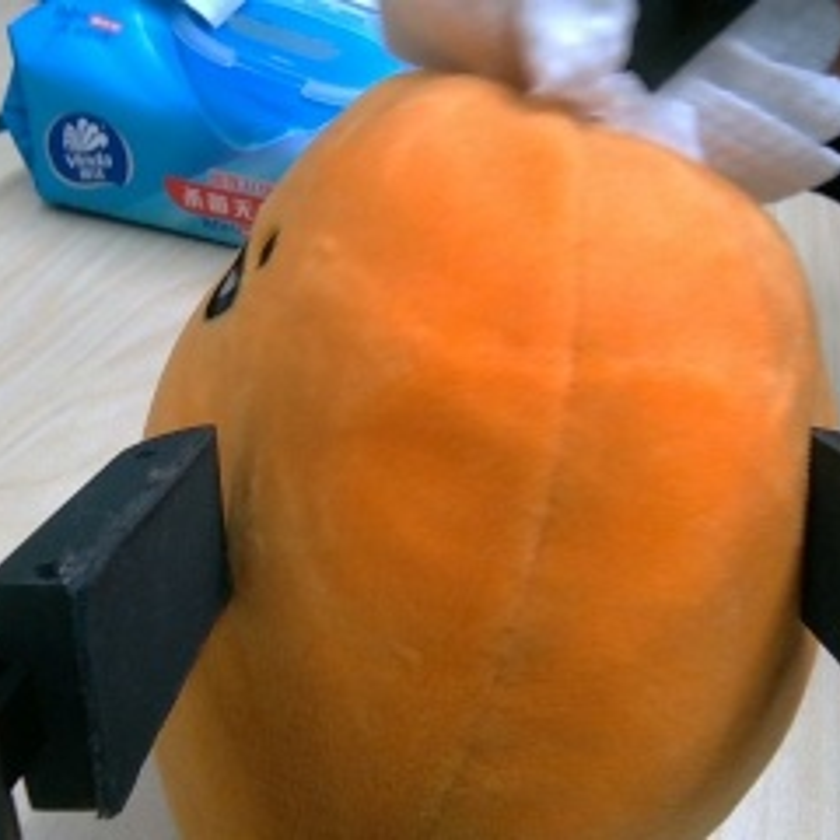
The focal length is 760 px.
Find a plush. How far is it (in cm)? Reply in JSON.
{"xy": [491, 456], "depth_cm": 7.3}
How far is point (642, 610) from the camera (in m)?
0.075
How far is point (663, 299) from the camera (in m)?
0.078
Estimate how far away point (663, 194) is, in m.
0.092
